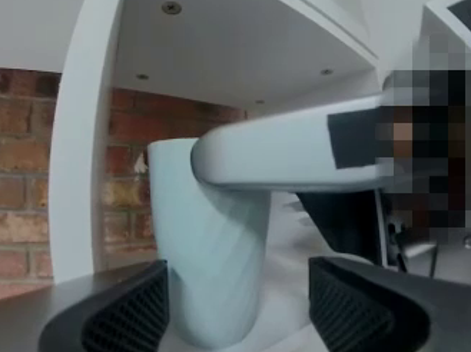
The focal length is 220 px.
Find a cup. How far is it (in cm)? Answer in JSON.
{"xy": [211, 231], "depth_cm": 9.7}
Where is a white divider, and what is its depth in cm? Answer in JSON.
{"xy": [80, 119], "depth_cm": 6.9}
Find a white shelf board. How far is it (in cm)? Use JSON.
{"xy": [244, 43], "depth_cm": 18.9}
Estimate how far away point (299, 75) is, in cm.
25.0
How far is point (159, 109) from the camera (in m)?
0.378
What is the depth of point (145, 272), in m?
0.071
